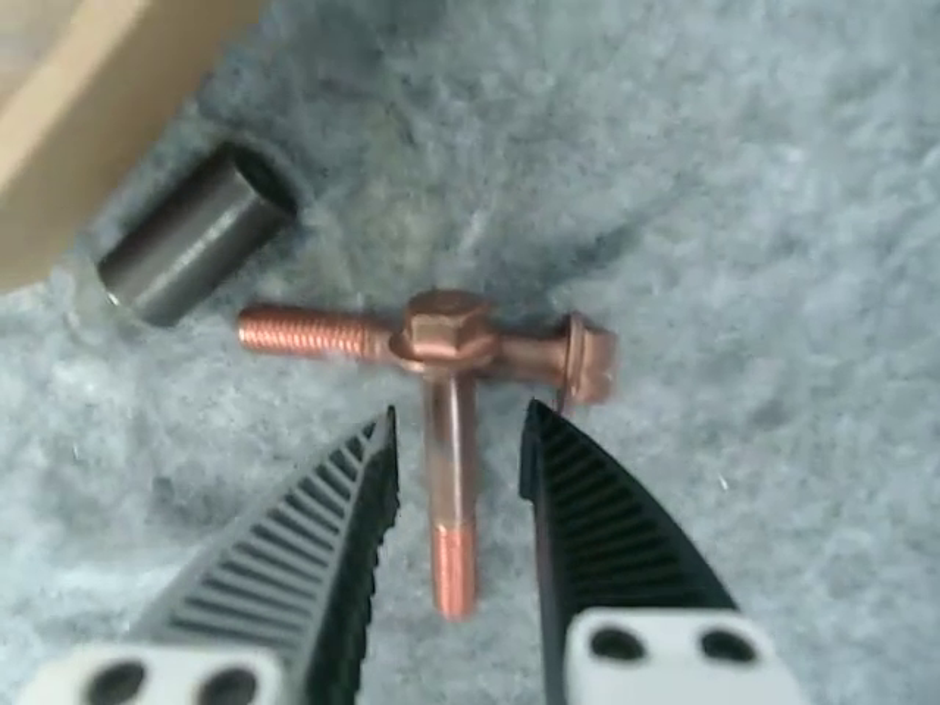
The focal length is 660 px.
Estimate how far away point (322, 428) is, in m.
0.141
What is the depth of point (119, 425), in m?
0.142
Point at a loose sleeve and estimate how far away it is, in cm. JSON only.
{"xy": [193, 250], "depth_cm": 11.9}
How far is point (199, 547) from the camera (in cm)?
14.8
